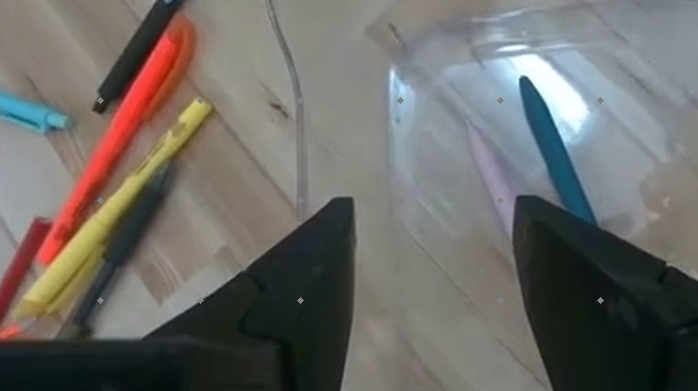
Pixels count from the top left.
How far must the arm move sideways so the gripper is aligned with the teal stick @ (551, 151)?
right by 5.8 centimeters
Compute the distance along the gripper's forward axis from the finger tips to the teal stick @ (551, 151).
approx. 11.6 centimeters
